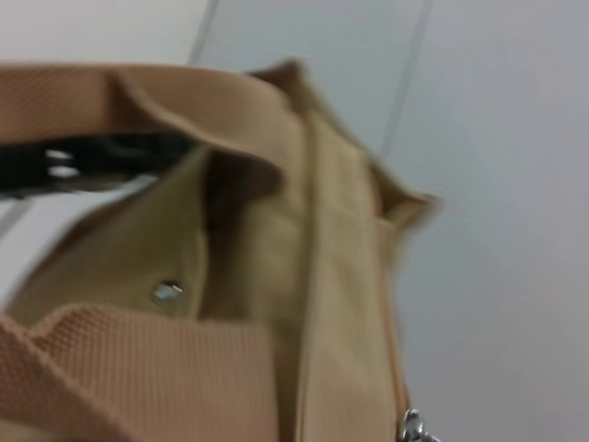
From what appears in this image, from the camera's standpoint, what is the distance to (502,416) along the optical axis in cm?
51.7

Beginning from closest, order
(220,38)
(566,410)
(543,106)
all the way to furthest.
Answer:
(566,410) < (543,106) < (220,38)

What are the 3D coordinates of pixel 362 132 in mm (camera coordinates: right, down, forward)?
(75, -110, 678)

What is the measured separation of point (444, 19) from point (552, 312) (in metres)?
0.36

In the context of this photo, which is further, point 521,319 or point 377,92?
point 377,92

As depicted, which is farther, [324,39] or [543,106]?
[324,39]

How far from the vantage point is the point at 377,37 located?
707mm

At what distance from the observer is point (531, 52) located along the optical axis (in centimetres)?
60.0

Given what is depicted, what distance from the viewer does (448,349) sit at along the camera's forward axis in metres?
0.56

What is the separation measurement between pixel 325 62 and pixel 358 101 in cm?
8.6

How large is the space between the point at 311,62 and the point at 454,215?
0.30m

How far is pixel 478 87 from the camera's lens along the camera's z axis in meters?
0.62

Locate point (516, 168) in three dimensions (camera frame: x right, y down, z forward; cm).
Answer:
(22.0, -5.5, 57.3)

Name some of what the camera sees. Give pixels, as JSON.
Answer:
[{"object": "bag", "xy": [249, 277]}, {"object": "metal snap", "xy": [167, 291]}]

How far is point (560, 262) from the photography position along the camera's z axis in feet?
1.74

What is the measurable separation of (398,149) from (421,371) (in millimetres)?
248

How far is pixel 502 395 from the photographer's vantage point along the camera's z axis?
52.2 centimetres

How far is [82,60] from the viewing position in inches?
29.91
